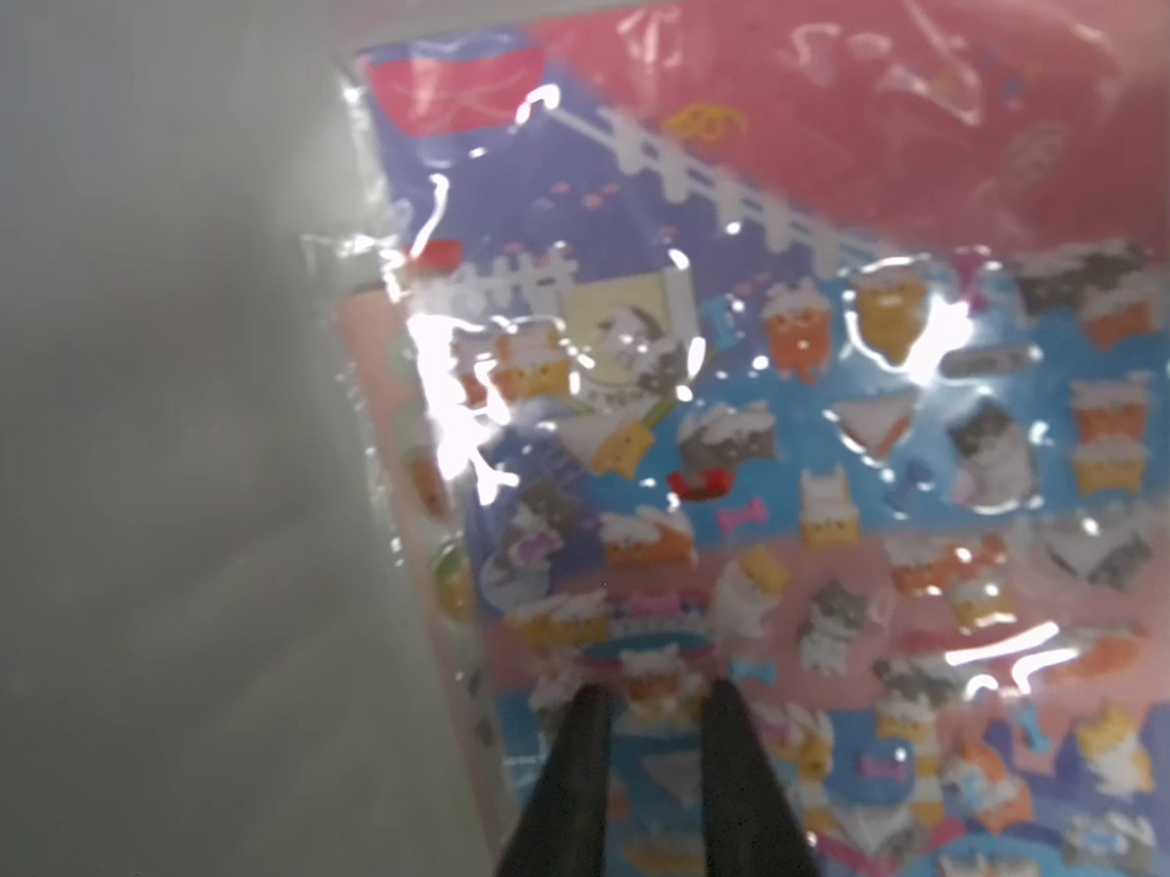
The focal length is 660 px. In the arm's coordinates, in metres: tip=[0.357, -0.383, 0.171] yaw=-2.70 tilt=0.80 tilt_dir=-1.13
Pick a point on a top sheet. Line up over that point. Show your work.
Top sheet: pixel (829, 472)
Spot straight below the gripper: (651, 716)
Gap right in the picture ≈ 0.026 m
Gap up in the picture ≈ 0.031 m
Picture right, in the arm's axes = (cos(yaw), sin(yaw)) = (cos(-2.70), sin(-2.70)) = (-0.904, -0.427)
Picture up, in the arm's axes = (-sin(yaw), cos(yaw)) = (0.427, -0.904)
Move = gap right · picture right + gap up · picture up = 0.026 · (-0.904, -0.427) + 0.031 · (0.427, -0.904) = (-0.010, -0.039) m
Goal = tip + move = (0.357, -0.383) + (-0.010, -0.039) = (0.347, -0.422) m
Length of the move = √((-0.010)² + (-0.039)²) = 0.040 m
Lined up to begin with (within 0.02 m)? 0.040 ≥ 0.02, so no
